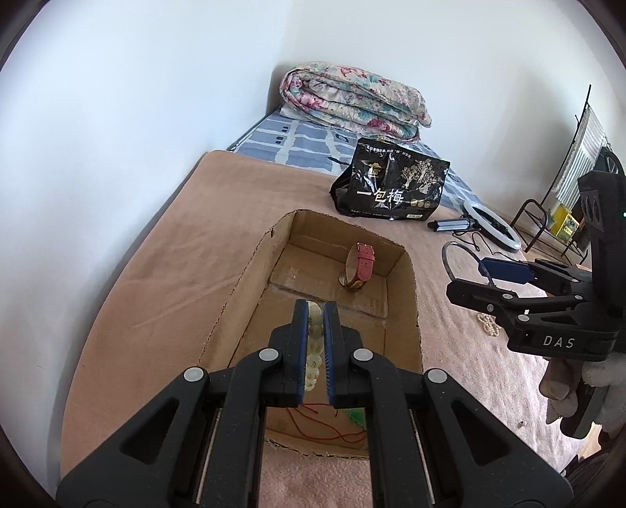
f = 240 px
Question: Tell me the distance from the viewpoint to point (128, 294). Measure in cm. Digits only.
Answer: 21.7

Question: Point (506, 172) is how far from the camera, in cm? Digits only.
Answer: 153.7

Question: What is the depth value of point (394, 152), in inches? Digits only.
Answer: 15.8

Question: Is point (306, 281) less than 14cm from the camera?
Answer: no

